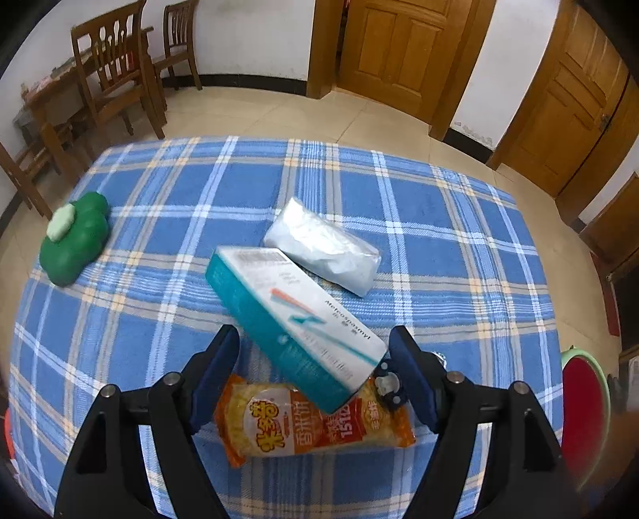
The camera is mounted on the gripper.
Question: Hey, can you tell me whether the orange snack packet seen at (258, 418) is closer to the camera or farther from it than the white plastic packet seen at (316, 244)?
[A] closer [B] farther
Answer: A

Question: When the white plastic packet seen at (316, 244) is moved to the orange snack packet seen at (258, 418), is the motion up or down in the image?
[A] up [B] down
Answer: B

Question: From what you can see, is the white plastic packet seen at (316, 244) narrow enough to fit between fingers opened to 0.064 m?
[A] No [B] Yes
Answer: B

